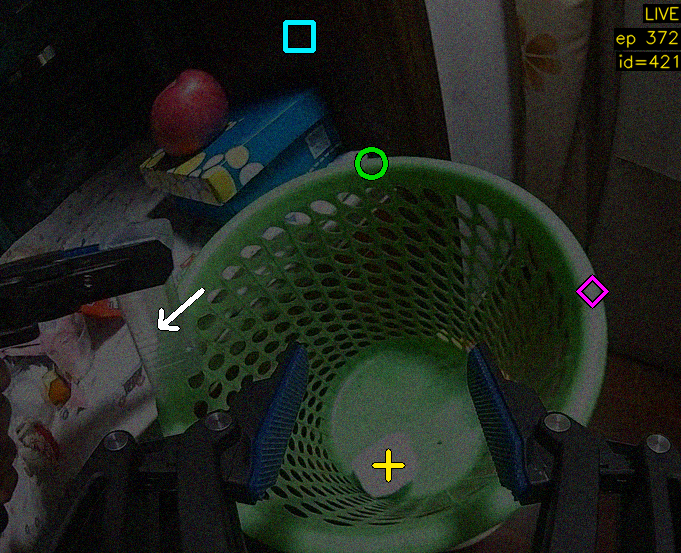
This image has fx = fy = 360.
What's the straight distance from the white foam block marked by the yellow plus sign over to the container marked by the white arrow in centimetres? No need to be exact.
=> 27 cm
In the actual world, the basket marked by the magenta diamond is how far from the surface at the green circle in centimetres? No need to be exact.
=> 19 cm
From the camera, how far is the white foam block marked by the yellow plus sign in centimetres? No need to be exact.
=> 32 cm
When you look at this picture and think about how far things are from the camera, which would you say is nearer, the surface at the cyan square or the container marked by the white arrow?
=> the container marked by the white arrow
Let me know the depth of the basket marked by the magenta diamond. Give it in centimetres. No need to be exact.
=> 15 cm
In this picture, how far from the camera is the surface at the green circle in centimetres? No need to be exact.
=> 28 cm
